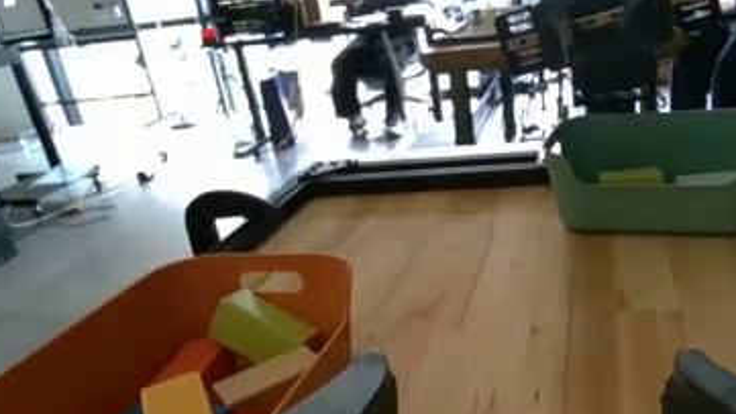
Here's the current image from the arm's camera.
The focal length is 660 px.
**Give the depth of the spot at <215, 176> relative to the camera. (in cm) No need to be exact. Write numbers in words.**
Three hundred thirty-seven centimetres

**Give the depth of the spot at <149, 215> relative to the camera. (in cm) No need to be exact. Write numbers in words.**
Three hundred five centimetres

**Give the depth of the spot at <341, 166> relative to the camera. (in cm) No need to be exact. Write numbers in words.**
Seventy-three centimetres

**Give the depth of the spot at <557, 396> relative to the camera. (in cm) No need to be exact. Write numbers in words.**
Thirty-three centimetres

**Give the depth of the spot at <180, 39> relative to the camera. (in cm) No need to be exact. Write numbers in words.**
Three hundred forty-one centimetres

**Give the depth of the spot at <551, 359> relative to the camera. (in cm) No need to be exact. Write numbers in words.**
Thirty-six centimetres

